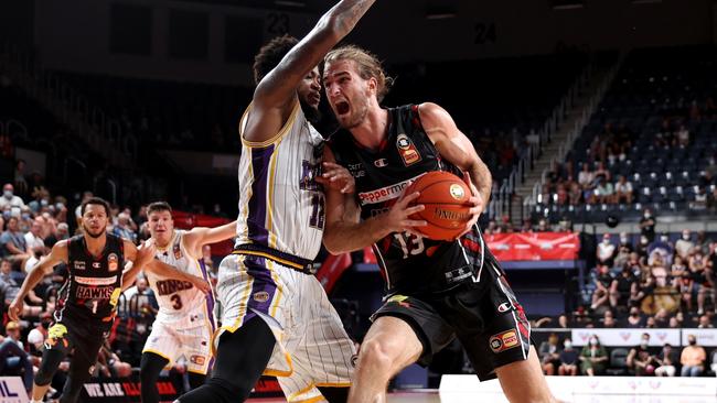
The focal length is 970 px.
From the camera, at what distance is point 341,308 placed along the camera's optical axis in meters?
20.7

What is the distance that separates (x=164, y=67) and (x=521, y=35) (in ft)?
38.6

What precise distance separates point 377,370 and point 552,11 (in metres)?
29.2

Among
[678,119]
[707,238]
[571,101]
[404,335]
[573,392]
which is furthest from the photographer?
[571,101]

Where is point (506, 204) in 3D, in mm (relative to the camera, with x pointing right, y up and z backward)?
(3754, -70, -24547)

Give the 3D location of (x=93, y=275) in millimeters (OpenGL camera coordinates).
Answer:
(-2549, -715, -9320)

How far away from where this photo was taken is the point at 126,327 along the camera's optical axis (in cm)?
1433

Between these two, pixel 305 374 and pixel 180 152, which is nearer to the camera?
pixel 305 374

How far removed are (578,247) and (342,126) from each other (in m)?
16.7

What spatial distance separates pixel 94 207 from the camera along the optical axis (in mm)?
9258

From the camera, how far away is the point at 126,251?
9469mm

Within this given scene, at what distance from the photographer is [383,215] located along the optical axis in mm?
4566

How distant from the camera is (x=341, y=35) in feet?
14.3

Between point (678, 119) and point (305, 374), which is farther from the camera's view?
point (678, 119)

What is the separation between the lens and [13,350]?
38.1 ft

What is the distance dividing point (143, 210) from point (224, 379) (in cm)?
1545

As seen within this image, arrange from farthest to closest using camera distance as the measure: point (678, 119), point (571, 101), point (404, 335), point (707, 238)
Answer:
1. point (571, 101)
2. point (678, 119)
3. point (707, 238)
4. point (404, 335)

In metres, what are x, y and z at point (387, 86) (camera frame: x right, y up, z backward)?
(0.16, 0.62, -5.21)

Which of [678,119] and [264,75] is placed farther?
[678,119]

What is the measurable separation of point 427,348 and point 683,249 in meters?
16.6

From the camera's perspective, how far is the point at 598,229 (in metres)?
22.5

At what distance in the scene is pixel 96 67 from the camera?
2947 cm

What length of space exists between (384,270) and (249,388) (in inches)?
46.3
